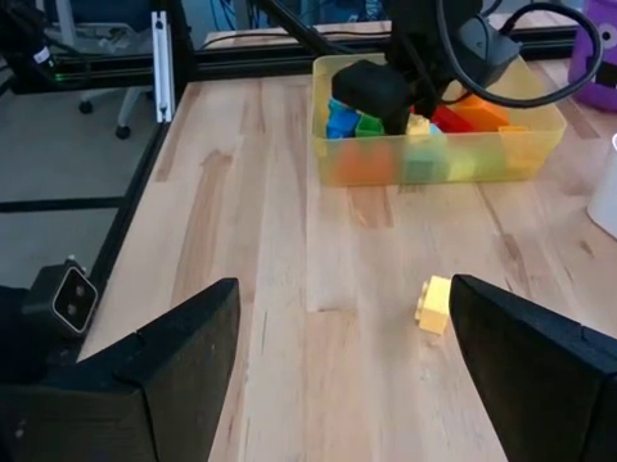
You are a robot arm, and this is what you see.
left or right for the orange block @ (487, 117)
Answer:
right
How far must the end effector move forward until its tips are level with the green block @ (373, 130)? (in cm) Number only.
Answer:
36.8
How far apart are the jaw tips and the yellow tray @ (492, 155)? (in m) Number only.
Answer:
0.372
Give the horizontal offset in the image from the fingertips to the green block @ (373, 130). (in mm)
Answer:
right: 52
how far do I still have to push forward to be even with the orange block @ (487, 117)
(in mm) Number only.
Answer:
407
